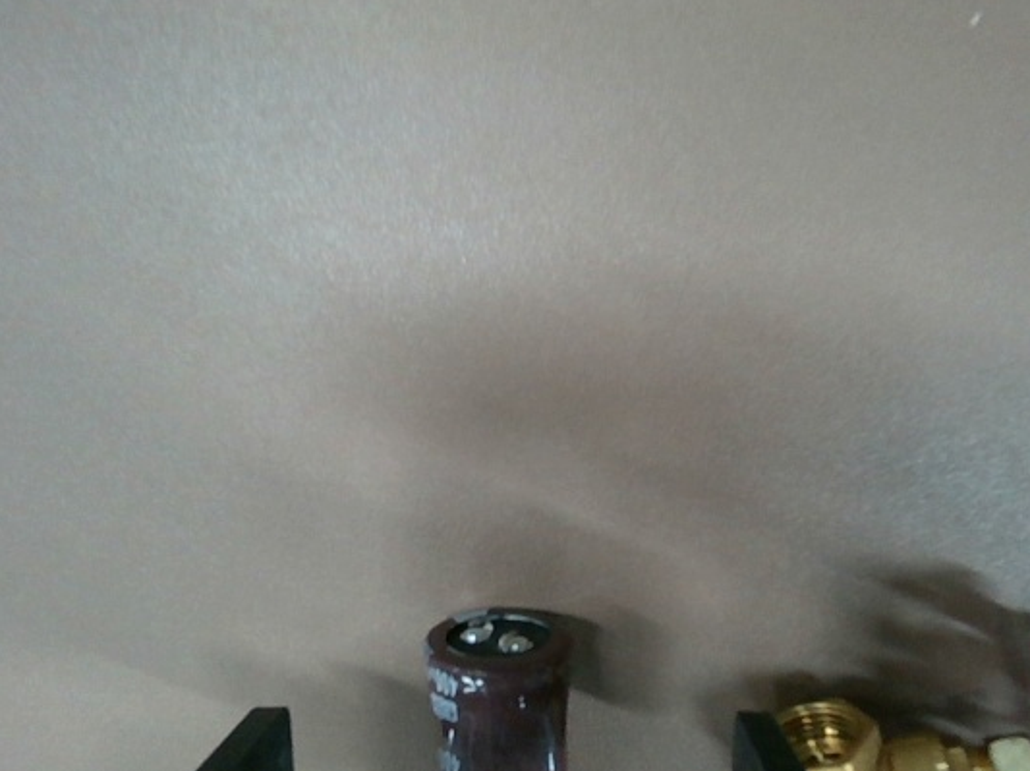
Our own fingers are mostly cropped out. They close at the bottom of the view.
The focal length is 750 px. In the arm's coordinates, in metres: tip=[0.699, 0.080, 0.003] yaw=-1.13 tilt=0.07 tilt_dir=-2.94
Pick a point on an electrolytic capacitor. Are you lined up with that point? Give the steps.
Electrolytic capacitor: at (493, 762)
Spot straight below the gripper: (511, 751)
Error right in the picture ≈ -0.001 m
Error up in the picture ≈ 0.009 m
Picture right, in the arm's axes = (cos(yaw), sin(yaw)) = (cos(-1.13), sin(-1.13)) = (0.427, -0.904)
Picture up, in the arm's axes = (-sin(yaw), cos(yaw)) = (0.904, 0.427)
Move = error right * picture right + error up * picture up = -0.001 * (0.427, -0.904) + 0.009 * (0.904, 0.427) = (0.008, 0.005) m
Target = tip + move = (0.699, 0.080) + (0.008, 0.005) = (0.707, 0.085) m
Length of the move = sqrt(0.008^2 + 0.005^2) = 0.009 m
Lined up (within 0.02 m)? 0.009 < 0.02, so yes
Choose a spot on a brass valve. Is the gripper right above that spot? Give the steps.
Brass valve: at (899, 770)
Spot straight below the gripper: (511, 751)
Error right in the picture ≈ 0.078 m
Error up in the picture ≈ 0.004 m
Picture right, in the arm's axes = (cos(yaw), sin(yaw)) = (cos(-1.13), sin(-1.13)) = (0.427, -0.904)
Picture up, in the arm's axes = (-sin(yaw), cos(yaw)) = (0.904, 0.427)
Move = error right * picture right + error up * picture up = 0.078 * (0.427, -0.904) + 0.004 * (0.904, 0.427) = (0.037, -0.069) m
Target = tip + move = (0.699, 0.080) + (0.037, -0.069) = (0.736, 0.011) m
Length of the move = sqrt(0.037^2 + (-0.069)^2) = 0.078 m
Lined up (within 0.02 m)? 0.078 >= 0.02, so no
